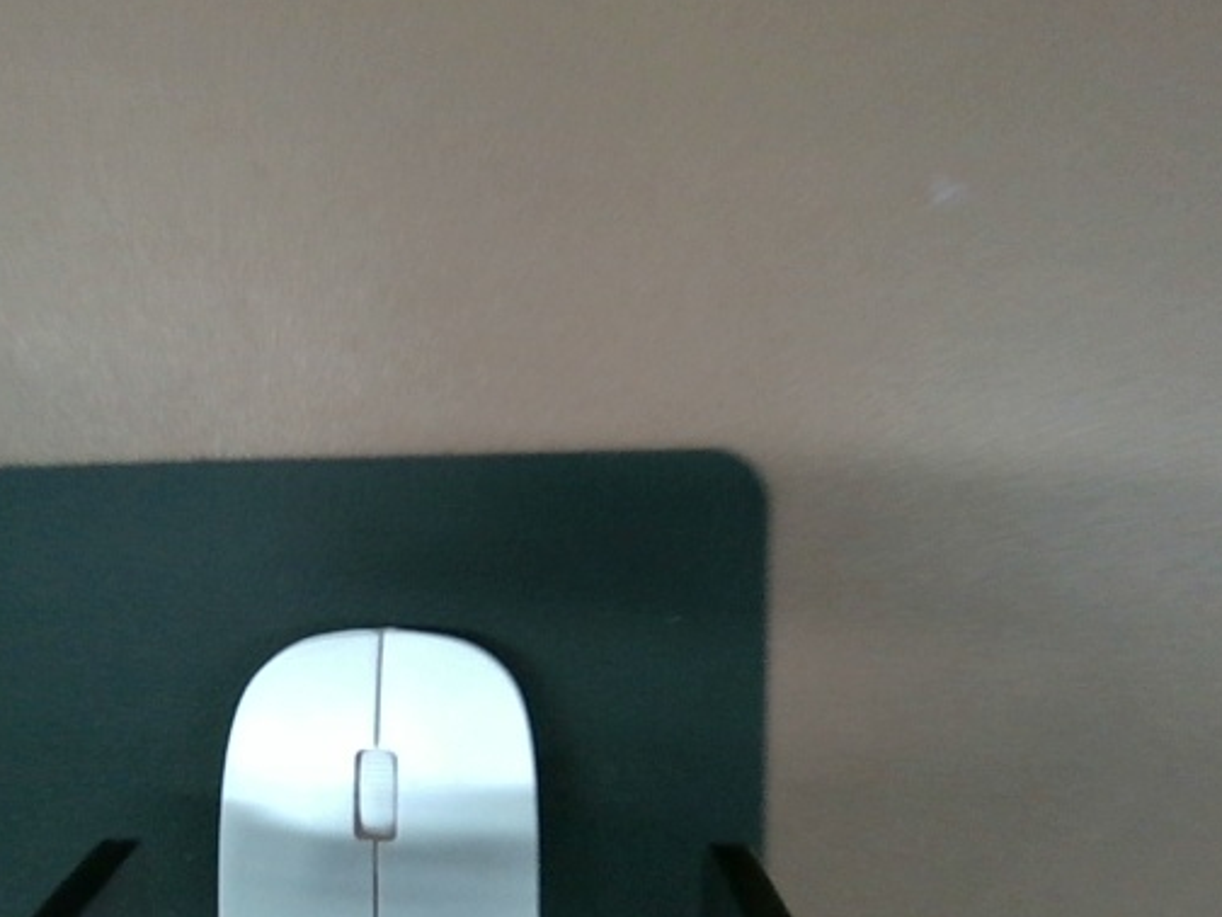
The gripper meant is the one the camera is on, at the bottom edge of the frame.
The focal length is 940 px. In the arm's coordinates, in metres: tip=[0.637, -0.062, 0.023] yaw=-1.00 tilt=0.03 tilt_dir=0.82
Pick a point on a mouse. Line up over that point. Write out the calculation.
Mouse: at (381, 872)
Spot straight below the gripper: (427, 892)
Error right in the image ~ -0.008 m
Error up in the image ~ 0.004 m
Image right, in the arm's axes = (cos(yaw), sin(yaw)) = (cos(-1.00), sin(-1.00)) = (0.540, -0.841)
Image up, in the arm's axes = (-sin(yaw), cos(yaw)) = (0.841, 0.540)
Move = error right * image right + error up * image up = -0.008 * (0.540, -0.841) + 0.004 * (0.841, 0.540) = (-0.001, 0.009) m
New position = tip + move = (0.637, -0.062) + (-0.001, 0.009) = (0.636, -0.053) m
Length of the move = sqrt((-0.001)**2 + 0.009**2) = 0.009 m
Lined up before the move (within 0.02 m)? 0.009 < 0.02, so yes
